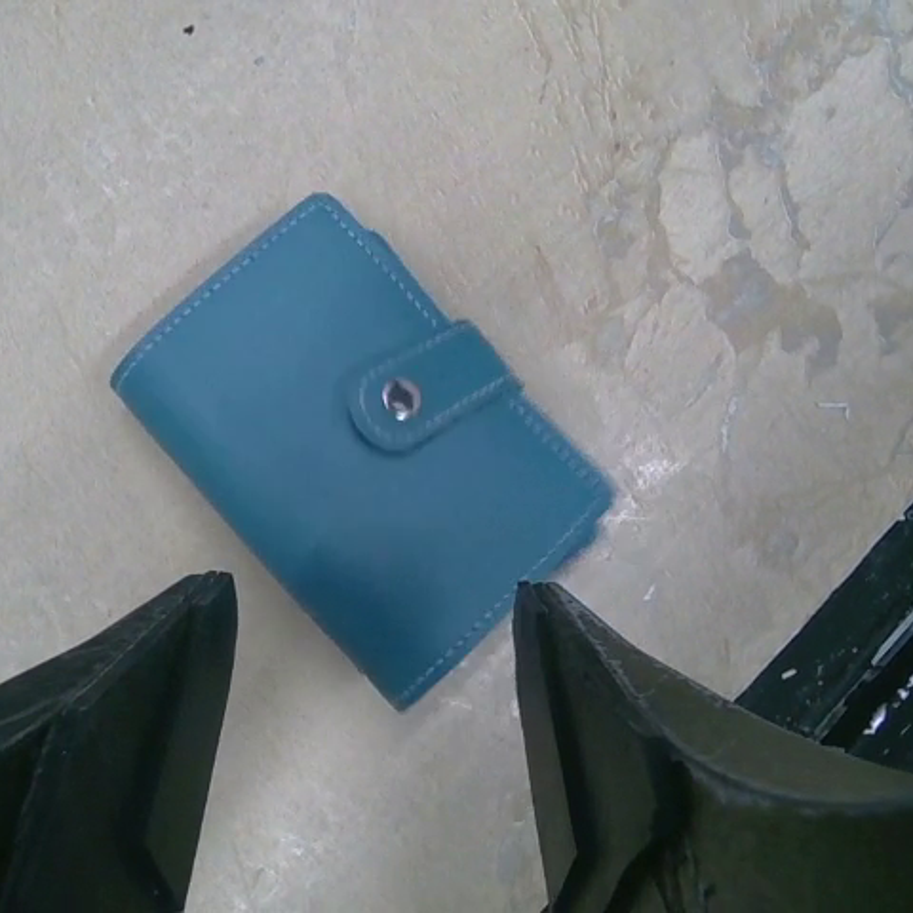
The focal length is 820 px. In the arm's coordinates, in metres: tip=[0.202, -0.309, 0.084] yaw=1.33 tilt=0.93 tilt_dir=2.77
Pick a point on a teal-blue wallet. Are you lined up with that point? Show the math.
Teal-blue wallet: pixel (328, 400)
Spot straight below the gripper: (348, 580)
Gap right in the image ≈ -0.005 m
Gap up in the image ≈ 0.041 m
Image right, in the arm's axes = (cos(yaw), sin(yaw)) = (cos(1.33), sin(1.33)) = (0.238, 0.971)
Image up, in the arm's axes = (-sin(yaw), cos(yaw)) = (-0.971, 0.238)
Move = gap right × image right + gap up × image up = -0.005 × (0.238, 0.971) + 0.041 × (-0.971, 0.238) = (-0.041, 0.005) m
Goal = tip + move = (0.202, -0.309) + (-0.041, 0.005) = (0.161, -0.304) m
Length of the move = √((-0.041)² + 0.005²) = 0.041 m
Lined up (within 0.02 m)? 0.041 ≥ 0.02, so no
